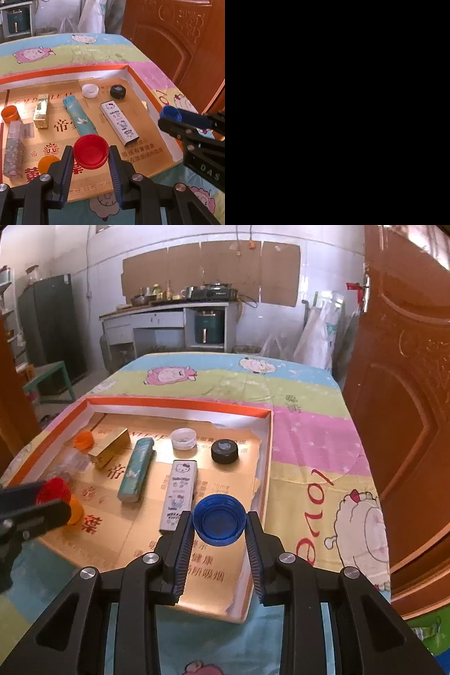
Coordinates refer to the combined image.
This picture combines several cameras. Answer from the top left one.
Prompt: Before I pick it up, is the black cap near [118, 92] wider than 6 centimeters?
A) Yes B) No
Response: B

Prompt: Checking: how far is the patterned lighter near [13, 150] from my camera right now?
A) 10.1 centimeters B) 25.1 centimeters C) 6.4 centimeters D) 15.9 centimeters
Response: D

Prompt: At what distance from the camera does the red bottle cap near [91, 154] appear?
A) 7.1 centimeters B) 4.2 centimeters C) 12.1 centimeters
Response: C

